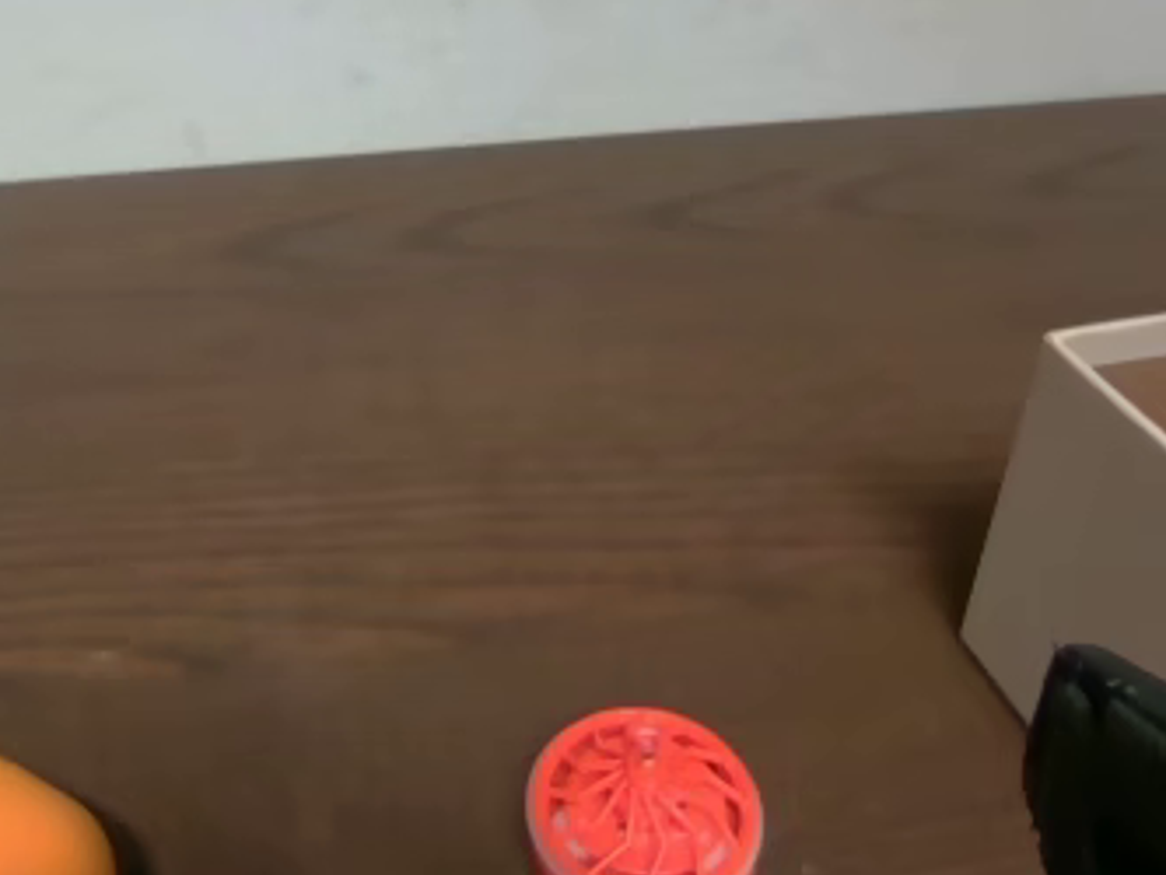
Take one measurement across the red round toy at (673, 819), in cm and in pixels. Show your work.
Real size ≈ 5.1 cm
Edge pixels: (526, 819), (761, 819)
Apparent size = 761 − 526 = 235 px
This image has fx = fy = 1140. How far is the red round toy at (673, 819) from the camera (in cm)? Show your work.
Depth = focal length × real size / apparent size = 1140 × 5.1 / 235 = 24.7 cm
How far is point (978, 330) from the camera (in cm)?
45.6
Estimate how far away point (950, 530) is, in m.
0.357
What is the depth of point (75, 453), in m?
0.402
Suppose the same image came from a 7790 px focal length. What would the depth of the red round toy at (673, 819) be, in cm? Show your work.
Depth = focal length × real size / apparent size = 7790 × 5.1 / 235 = 169.1 cm
